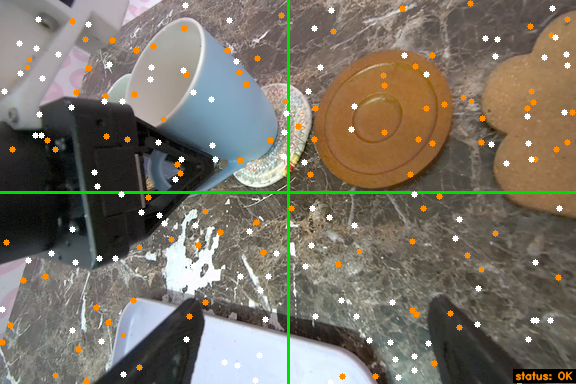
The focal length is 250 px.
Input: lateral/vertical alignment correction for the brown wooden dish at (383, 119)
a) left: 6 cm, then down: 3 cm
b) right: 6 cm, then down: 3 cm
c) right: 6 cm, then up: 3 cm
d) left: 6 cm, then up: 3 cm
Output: c
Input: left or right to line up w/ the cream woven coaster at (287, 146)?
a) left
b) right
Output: a
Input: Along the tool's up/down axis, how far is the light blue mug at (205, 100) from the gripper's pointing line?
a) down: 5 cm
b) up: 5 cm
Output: b
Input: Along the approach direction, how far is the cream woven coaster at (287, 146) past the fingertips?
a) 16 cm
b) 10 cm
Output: a
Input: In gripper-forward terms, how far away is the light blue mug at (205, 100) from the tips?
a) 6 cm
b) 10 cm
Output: b
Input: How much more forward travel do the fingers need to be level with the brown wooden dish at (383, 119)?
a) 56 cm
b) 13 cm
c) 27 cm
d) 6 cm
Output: b
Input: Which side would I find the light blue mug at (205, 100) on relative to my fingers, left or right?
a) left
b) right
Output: a
